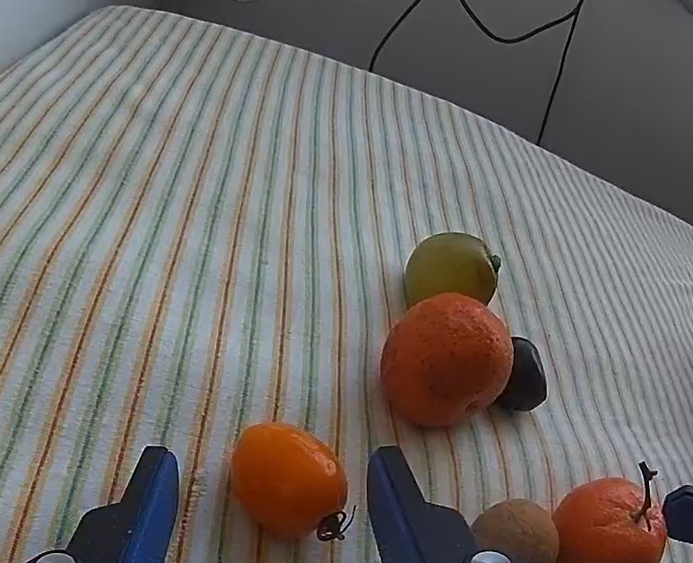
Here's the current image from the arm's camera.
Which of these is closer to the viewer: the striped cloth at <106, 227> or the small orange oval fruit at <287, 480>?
the small orange oval fruit
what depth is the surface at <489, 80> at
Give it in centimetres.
53.8 centimetres
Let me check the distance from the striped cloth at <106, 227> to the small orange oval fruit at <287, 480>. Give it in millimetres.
106 millimetres
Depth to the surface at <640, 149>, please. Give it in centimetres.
58.2 centimetres
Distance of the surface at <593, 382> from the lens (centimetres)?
21.0 centimetres
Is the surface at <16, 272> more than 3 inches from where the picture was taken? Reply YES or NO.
YES
